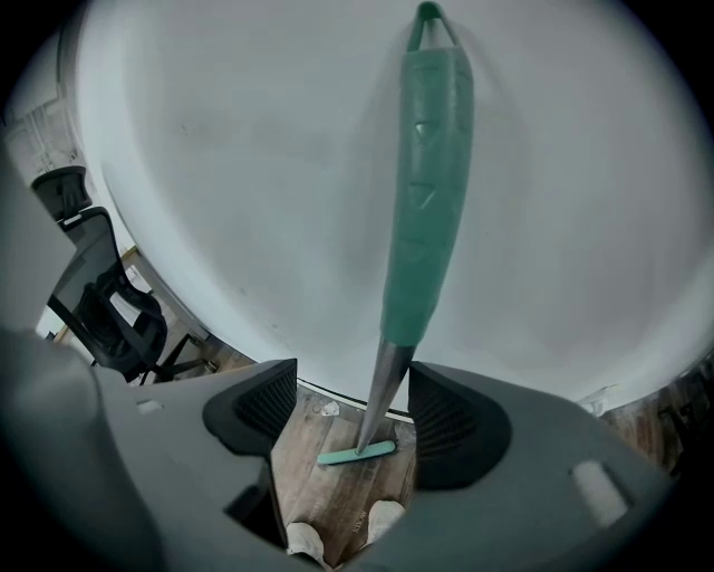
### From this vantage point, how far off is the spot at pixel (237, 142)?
82 millimetres

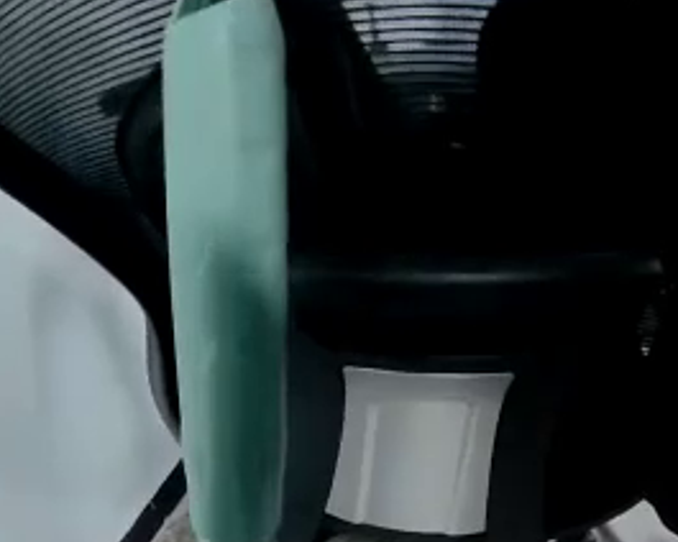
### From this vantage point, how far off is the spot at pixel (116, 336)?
519 millimetres

